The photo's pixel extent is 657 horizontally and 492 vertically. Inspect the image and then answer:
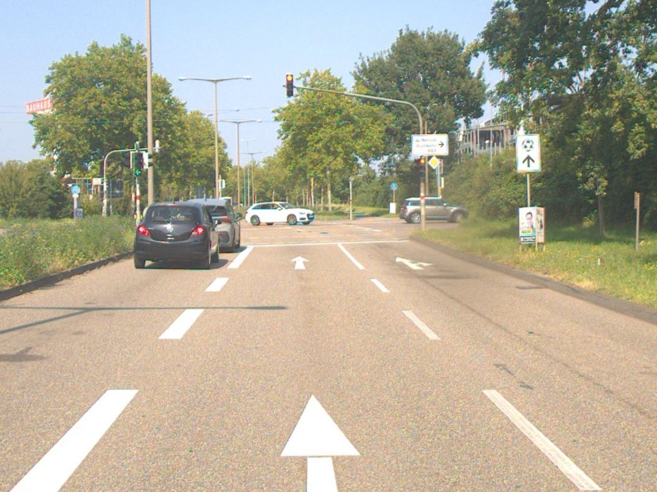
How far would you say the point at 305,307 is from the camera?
49.3 feet

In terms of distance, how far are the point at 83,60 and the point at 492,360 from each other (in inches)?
2908

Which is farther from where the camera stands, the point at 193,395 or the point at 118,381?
the point at 118,381

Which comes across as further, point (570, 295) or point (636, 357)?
point (570, 295)

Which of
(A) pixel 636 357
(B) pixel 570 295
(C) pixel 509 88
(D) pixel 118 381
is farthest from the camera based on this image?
(C) pixel 509 88

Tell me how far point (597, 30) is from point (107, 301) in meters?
15.4

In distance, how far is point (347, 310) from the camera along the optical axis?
47.9 ft

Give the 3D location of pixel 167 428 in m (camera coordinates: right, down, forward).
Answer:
(-1.10, 1.18, 6.91)

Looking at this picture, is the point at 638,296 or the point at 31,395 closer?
the point at 31,395

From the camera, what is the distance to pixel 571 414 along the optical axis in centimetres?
738

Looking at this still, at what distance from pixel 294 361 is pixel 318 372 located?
2.87 ft

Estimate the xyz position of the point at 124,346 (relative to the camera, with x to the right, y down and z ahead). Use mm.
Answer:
(-2175, 1026, 10803)

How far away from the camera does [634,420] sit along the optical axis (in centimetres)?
722

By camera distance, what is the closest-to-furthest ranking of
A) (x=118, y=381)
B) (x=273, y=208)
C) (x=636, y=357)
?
(x=118, y=381)
(x=636, y=357)
(x=273, y=208)

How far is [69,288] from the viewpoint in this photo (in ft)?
58.8

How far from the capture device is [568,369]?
946 cm

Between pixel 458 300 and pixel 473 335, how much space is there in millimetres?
4170

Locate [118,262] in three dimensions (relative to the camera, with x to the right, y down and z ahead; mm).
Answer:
(-5202, 383, 24900)

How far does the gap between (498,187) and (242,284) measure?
29.5 meters

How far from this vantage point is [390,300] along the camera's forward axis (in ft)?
53.0

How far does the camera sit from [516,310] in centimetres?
1447

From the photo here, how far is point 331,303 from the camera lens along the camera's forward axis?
15563mm

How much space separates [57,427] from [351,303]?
897 centimetres
